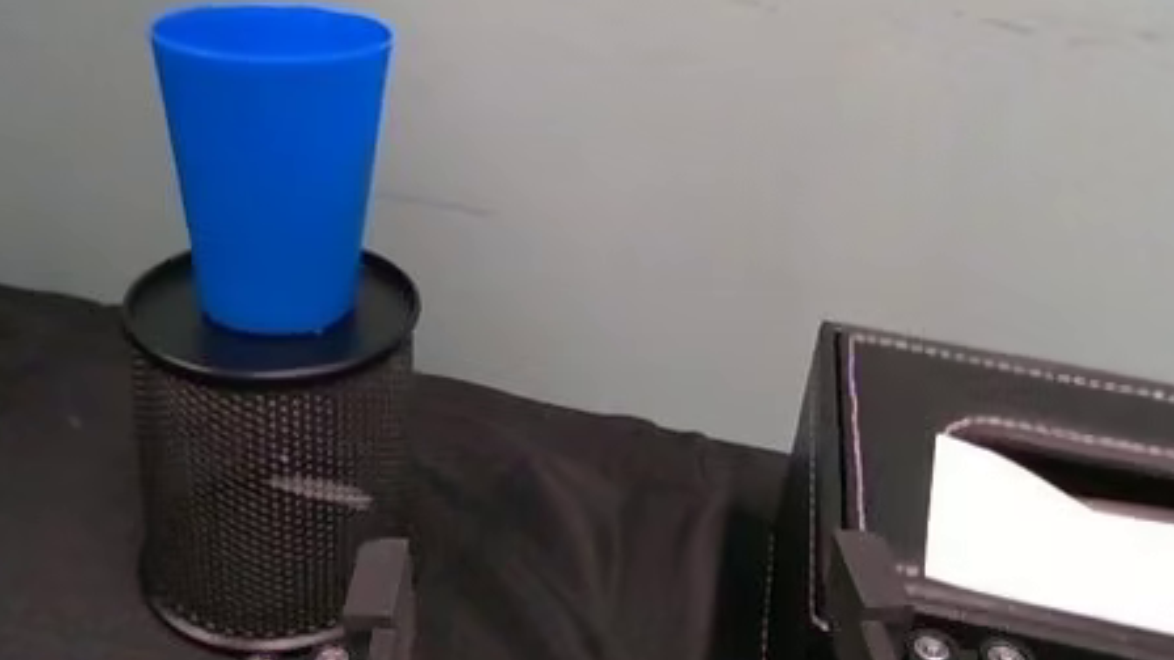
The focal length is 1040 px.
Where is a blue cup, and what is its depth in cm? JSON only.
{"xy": [271, 85], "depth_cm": 24.5}
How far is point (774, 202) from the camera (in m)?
0.705
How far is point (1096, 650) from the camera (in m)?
0.201
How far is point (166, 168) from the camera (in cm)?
79.8
